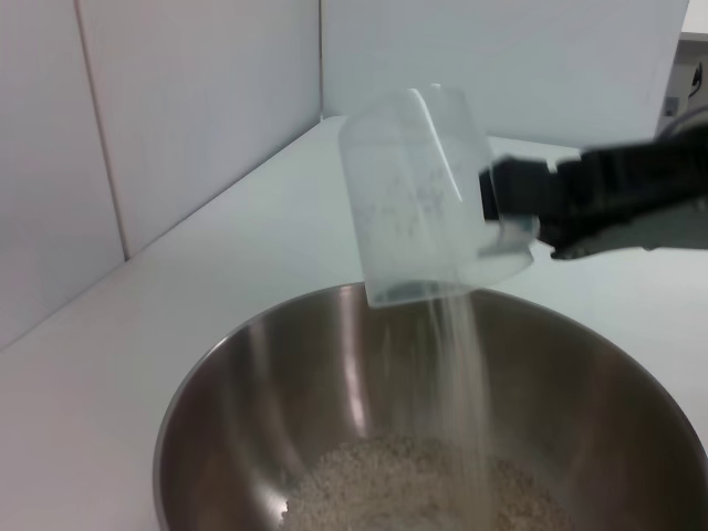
The camera is separated from the spot at column 691, row 388 by 43 cm.
The scene depth at the spot at column 133, row 80 is 52 cm.
The real-world distance between the spot at column 133, row 80 and the spot at column 691, row 388 is approximately 45 cm.
The spot at column 578, row 281 and the spot at column 696, row 413 are 15 cm apart.
